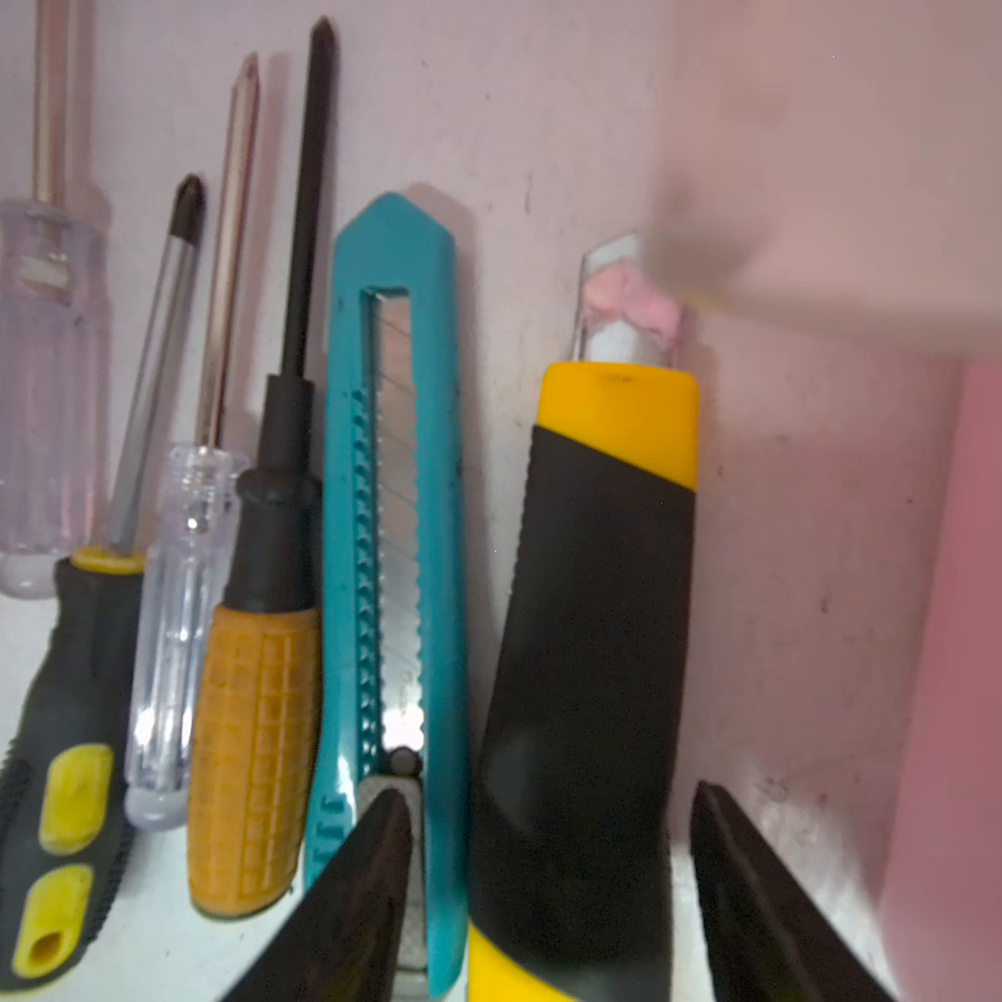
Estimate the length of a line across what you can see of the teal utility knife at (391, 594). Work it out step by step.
True span ~ 2.7 cm
Edges: (323, 594), (462, 596)
Apparent span = sqrt((462 - 323)**2 + (596 - 594)**2) = 139 px
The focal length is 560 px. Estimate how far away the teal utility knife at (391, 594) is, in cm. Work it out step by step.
Depth = focal length * true span / apparent span = 560 * 2.7 / 139 = 10.9 cm
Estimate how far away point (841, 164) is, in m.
0.101
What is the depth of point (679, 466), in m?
0.097
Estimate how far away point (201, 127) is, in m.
0.117
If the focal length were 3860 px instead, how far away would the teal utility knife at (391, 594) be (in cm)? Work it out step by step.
Depth = focal length * true span / apparent span = 3860 * 2.7 / 139 = 75.0 cm
